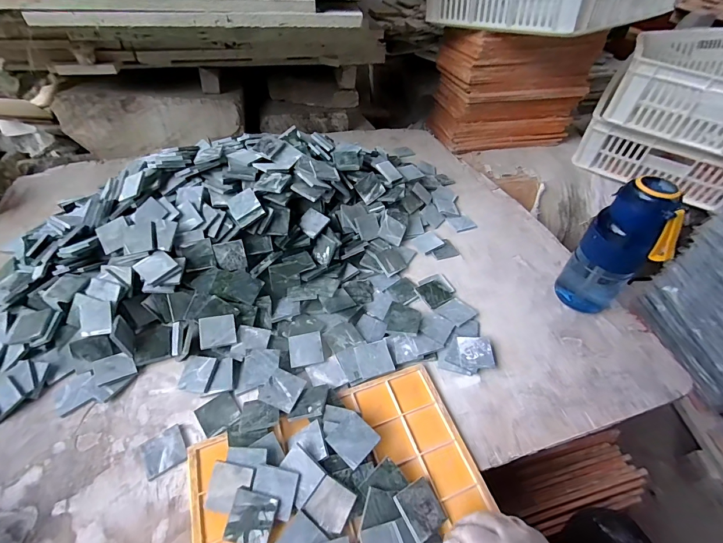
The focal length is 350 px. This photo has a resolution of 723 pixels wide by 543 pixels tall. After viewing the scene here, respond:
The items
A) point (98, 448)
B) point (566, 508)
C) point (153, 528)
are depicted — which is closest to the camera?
point (153, 528)

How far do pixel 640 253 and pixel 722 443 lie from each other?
0.70m

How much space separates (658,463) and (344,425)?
88.2 cm

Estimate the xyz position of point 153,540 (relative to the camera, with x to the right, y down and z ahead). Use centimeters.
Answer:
(-23.0, 29.7, 39.2)

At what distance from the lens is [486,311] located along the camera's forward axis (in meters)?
0.58

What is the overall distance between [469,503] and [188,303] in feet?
1.53

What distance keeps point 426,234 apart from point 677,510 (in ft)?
2.77

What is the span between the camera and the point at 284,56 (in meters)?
0.88

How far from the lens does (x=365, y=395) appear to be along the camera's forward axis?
487mm

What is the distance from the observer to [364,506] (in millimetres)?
390

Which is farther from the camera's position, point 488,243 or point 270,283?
point 488,243

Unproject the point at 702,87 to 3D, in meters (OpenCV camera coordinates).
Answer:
(0.702, -0.378, 0.730)

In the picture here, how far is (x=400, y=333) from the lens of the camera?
54.4 centimetres

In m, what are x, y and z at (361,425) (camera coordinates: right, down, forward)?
(0.000, 0.189, 0.435)

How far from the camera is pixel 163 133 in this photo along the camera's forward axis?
3.026 feet

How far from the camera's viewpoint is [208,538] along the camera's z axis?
1.272 feet

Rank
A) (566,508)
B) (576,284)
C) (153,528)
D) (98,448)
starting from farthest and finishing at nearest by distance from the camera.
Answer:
1. (576,284)
2. (566,508)
3. (98,448)
4. (153,528)

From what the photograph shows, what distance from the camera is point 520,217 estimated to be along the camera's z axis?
2.492ft

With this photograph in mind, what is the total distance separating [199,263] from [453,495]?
49.5cm

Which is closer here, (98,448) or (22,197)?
(98,448)

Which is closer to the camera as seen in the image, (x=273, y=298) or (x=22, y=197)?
(x=273, y=298)

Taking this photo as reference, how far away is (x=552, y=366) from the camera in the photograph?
20.57 inches

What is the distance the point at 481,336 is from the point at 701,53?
123.0cm
